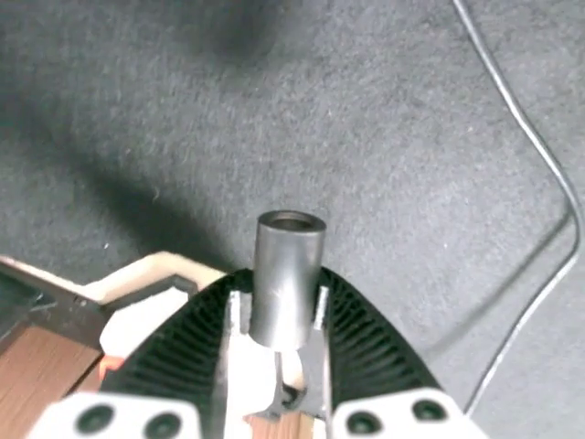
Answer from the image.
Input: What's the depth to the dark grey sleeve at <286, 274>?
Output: ~10.9 cm
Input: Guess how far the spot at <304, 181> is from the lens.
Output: ~19.2 cm
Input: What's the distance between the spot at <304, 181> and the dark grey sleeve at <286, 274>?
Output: ~8.9 cm
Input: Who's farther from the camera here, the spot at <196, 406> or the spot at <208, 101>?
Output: The spot at <208, 101>
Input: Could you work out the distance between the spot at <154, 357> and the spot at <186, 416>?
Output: ~2.0 cm
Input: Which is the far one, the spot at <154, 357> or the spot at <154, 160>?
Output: The spot at <154, 160>
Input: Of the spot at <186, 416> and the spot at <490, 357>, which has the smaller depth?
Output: The spot at <186, 416>
